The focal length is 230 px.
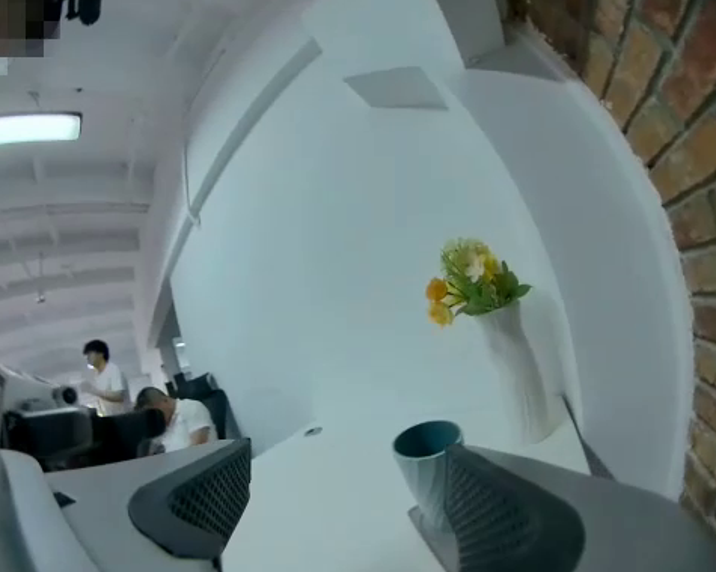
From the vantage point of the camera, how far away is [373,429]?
0.525m

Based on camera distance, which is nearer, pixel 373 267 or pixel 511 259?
pixel 511 259

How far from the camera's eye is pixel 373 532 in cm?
19.8

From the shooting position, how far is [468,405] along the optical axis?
39.9cm

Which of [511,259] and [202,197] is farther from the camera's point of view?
[202,197]

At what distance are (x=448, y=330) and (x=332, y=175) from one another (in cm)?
53.6

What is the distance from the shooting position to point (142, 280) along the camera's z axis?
259.2 centimetres

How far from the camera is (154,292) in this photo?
85.49 inches

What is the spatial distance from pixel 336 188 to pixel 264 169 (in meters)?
0.433

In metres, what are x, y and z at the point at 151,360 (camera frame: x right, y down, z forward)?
(-4.225, 1.356, 3.458)

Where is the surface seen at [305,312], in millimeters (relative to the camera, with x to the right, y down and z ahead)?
(-173, 84, 729)

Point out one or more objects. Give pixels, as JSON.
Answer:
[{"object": "cup", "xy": [428, 459]}]

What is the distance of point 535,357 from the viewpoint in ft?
1.042

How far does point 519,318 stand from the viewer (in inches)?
12.19

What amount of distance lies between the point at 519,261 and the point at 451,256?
0.146 m

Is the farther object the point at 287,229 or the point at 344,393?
the point at 287,229

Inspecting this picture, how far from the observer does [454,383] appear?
43.2 centimetres

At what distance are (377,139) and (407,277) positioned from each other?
0.379 meters
